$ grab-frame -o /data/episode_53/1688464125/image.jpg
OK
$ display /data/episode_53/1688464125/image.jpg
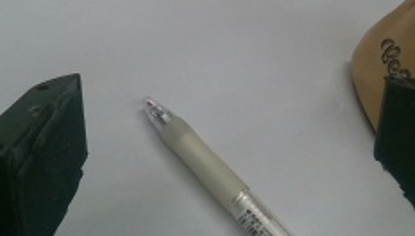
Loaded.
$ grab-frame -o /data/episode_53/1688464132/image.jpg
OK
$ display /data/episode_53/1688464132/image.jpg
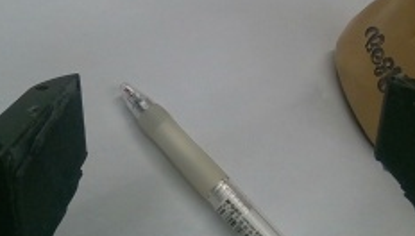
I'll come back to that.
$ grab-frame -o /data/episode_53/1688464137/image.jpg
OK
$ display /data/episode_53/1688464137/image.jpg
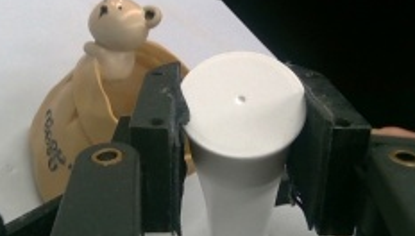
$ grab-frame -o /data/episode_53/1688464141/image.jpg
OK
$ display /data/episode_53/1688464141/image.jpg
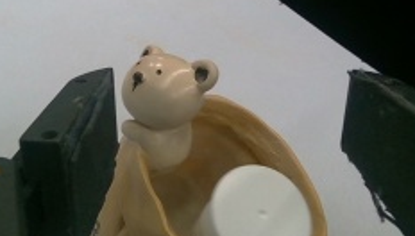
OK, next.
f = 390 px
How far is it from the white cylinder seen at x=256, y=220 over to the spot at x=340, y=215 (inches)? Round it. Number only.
7
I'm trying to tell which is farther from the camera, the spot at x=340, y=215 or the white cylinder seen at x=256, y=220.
spot at x=340, y=215
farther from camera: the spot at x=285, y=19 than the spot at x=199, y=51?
yes
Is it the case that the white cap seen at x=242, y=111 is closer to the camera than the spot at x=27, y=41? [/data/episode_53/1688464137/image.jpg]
yes
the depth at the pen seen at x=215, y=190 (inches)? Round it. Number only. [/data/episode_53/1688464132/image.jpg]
6
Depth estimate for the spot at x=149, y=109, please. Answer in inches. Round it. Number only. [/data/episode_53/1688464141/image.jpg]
5
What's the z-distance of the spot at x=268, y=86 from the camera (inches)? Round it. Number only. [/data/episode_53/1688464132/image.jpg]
7
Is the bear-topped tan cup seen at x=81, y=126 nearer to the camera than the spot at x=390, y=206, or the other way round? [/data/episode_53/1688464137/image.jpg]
spot at x=390, y=206
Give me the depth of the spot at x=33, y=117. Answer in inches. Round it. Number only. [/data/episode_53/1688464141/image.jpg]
8
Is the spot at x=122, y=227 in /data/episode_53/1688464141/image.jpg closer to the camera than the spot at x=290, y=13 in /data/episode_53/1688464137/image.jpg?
yes
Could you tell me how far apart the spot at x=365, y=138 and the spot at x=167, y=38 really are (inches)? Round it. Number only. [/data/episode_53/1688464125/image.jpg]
4
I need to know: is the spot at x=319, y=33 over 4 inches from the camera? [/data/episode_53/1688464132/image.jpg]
yes
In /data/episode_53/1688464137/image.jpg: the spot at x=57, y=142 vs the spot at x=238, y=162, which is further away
spot at x=57, y=142
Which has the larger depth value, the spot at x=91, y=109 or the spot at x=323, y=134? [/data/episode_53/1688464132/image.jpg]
spot at x=323, y=134
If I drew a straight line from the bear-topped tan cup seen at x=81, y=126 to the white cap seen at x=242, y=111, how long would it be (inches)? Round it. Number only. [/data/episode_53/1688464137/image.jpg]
4
